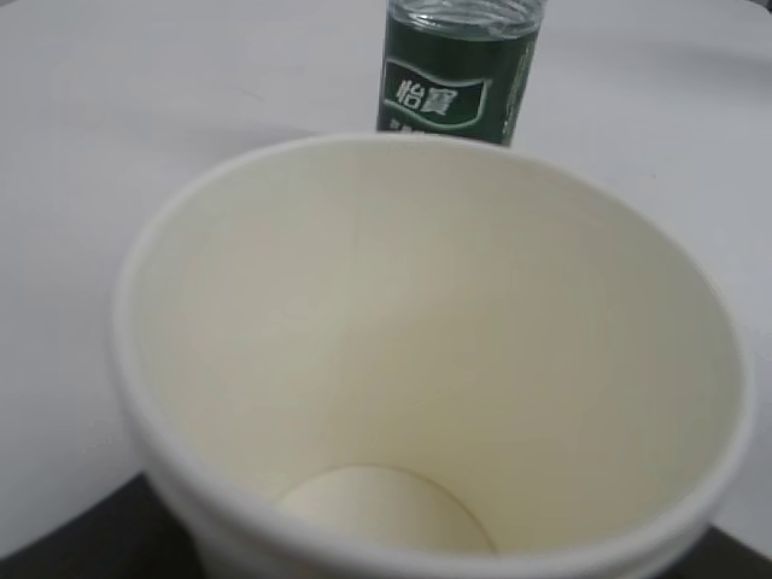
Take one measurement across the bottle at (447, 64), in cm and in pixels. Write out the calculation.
Real size ≈ 5.4 cm
Edge pixels: (383, 58), (528, 73)
Size in the image = √((528 − 383)² + (73 − 58)²) = 146 px
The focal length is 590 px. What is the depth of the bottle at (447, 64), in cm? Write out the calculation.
Depth = focal length × real size ÷ size in the image = 590 × 5.4 ÷ 146 = 21.8 cm
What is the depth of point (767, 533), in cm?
15.5
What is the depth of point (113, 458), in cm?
15.7
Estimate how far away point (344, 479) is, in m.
0.147
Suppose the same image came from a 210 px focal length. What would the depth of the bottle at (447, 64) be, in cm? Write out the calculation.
Depth = focal length × real size ÷ size in the image = 210 × 5.4 ÷ 146 = 7.8 cm
